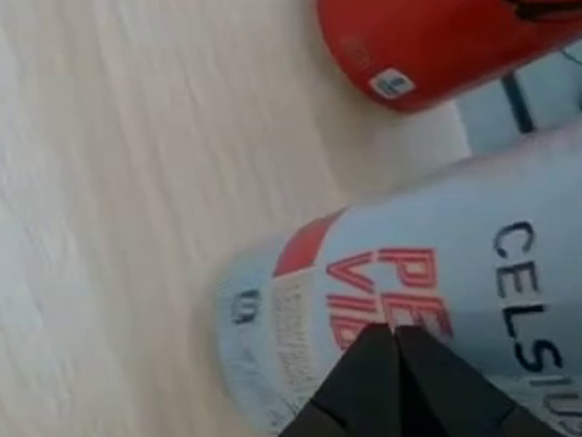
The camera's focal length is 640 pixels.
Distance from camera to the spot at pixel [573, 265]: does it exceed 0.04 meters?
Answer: Yes.
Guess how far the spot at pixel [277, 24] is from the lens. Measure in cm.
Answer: Approx. 21.1 centimeters.
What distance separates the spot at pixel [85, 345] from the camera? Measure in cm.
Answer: Approx. 15.7 centimeters.
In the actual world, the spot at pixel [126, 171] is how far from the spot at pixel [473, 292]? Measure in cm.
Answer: Approx. 10.8 centimeters.
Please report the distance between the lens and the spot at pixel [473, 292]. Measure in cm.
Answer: Approx. 9.6 centimeters.
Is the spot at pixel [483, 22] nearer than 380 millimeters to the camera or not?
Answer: Yes.
